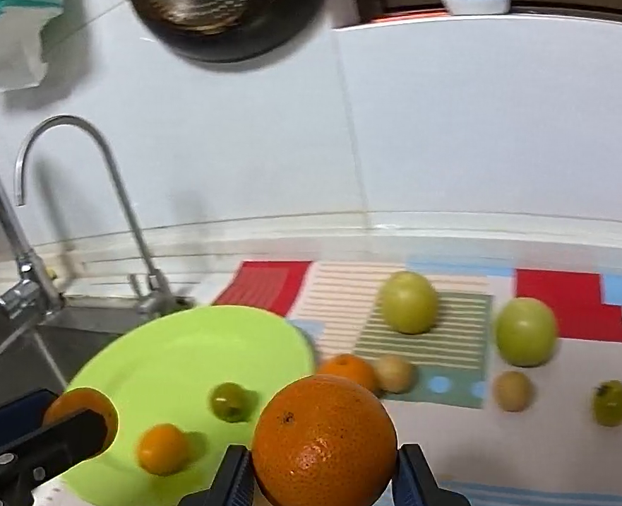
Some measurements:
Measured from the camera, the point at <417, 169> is 39.7cm away.
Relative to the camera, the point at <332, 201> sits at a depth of 44.7cm.
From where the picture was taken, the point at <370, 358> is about 32.7cm away.
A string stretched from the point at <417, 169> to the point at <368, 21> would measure 15.8cm.
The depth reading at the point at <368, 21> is 38.5cm.
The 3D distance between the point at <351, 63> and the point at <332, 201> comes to 14.5cm.
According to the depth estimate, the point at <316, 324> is 38.1cm from the camera.
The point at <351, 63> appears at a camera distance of 37.0cm.
